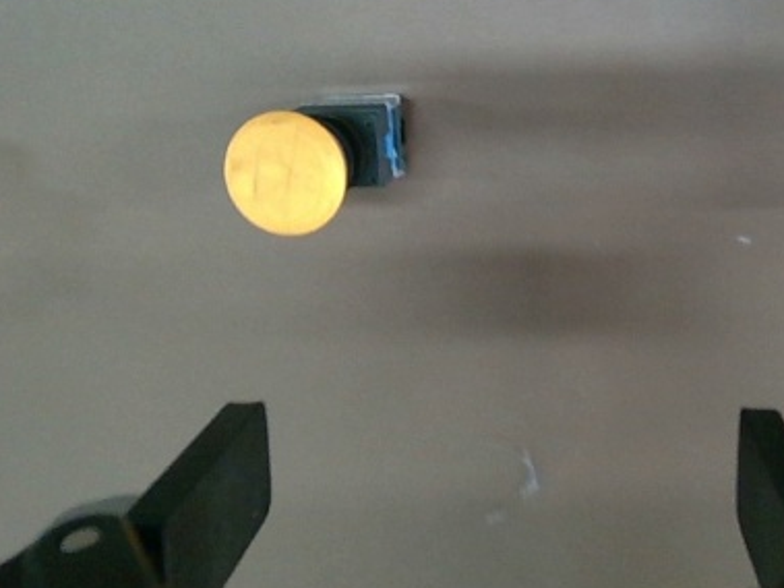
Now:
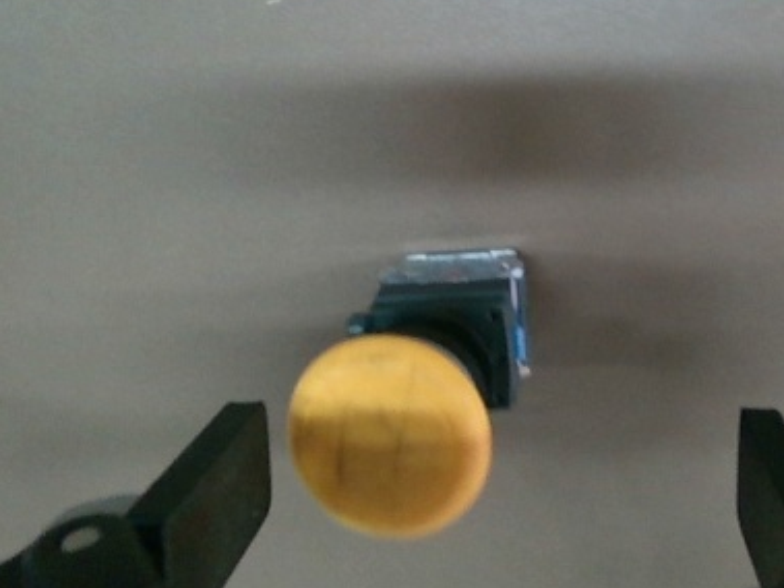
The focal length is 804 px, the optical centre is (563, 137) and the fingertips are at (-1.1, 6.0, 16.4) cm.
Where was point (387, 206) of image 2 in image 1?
[312, 60]
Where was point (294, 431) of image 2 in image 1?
[229, 166]
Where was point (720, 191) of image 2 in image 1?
[541, 59]
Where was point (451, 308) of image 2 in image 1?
[340, 114]
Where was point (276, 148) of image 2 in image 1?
[236, 17]
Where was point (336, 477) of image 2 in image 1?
[253, 194]
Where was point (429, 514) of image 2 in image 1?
[307, 218]
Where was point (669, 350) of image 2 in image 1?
[503, 170]
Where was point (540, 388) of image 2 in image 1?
[416, 192]
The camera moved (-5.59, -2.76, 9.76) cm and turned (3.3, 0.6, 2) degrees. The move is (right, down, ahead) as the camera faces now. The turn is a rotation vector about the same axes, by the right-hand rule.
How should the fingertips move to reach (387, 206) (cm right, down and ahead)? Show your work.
Same point in image 1: (312, 60)
Lens distortion: small
Without the rotation = (312, 60) rotated by (-3.3, -0.6, -2) degrees = (302, 115)
Shift in y = 115 − 206 = -91 px
Pixels from centre = 115 − 137 = -22 px
Depth = (focal length × move down − pixels from centre × move ahead) ÷ shift = (804 × (-2.76) − (-22) × 9.76) ÷ (-91) = (-2219.04 − (-214.72)) ÷ (-91) = -2004.32 ÷ (-91) = 22.0 cm
Right of the camera = (x − centre x) × depth ÷ focal length = (387 − 563) × 22.0 ÷ 804 = -4.8 cm
Down from the camera = (y − centre y) × depth ÷ focal length = (206 − 137) × 22.0 ÷ 804 = 1.9 cm
From the fingertips = (right, down, depth) − fingertips = (-4.8, 1.9, 22.0) − (-1.1, 6.0, 16.4) = (-3.7, -4.1, 5.6) cm
Between the fingers? no
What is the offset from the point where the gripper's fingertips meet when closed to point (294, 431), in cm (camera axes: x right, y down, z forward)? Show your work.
Same point in image 1: (229, 166)
Lens distortion: small
Without the rotation = (229, 166) rotated by (-3.3, -0.6, -2) degrees = (220, 225)
Shift in y = 225 − 431 = -206 px
Pixels from centre = 225 − 137 = 88 px
Depth = (focal length × move down − pixels from centre × move ahead) ÷ shift = (804 × (-2.76) − 88 × 9.76) ÷ (-206) = (-2219.04 − 858.88) ÷ (-206) = -3077.92 ÷ (-206) = 14.9 cm
Right of the camera = (x − centre x) × depth ÷ focal length = (294 − 563) × 14.9 ÷ 804 = -5.0 cm
Down from the camera = (y − centre y) × depth ÷ focal length = (431 − 137) × 14.9 ÷ 804 = 5.4 cm
From the fingertips = (right, down, depth) − fingertips = (-5.0, 5.4, 14.9) − (-1.1, 6.0, 16.4) = (-3.9, -0.6, -1.5) cm
Between the fingers? maybe
